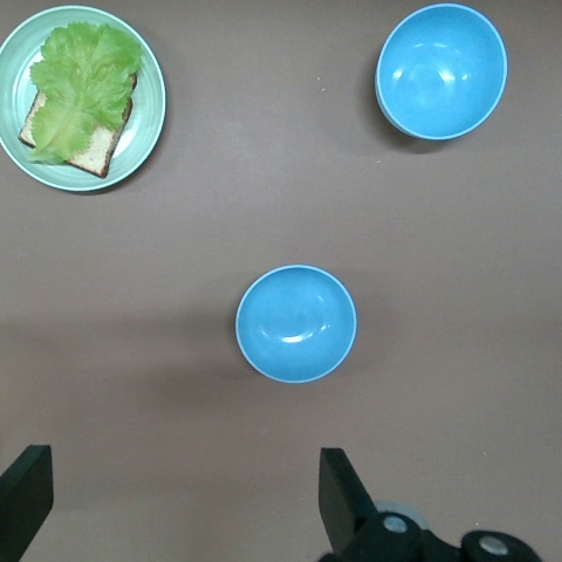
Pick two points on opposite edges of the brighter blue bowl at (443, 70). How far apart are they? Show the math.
Actual span ≈ 13.4 cm
Edge pixels: (376, 72), (507, 72)
Span in the image = 507 - 376 = 131 px
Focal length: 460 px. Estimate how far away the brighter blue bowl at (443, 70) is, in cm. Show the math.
Distance = focal length × actual span / span in the image = 460 × 13.4 / 131 = 47.1 cm
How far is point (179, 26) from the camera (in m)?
0.51
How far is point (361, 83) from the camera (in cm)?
51.5
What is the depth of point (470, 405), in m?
0.57
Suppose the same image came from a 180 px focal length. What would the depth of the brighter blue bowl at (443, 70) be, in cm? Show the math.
Distance = focal length × actual span / span in the image = 180 × 13.4 / 131 = 18.4 cm
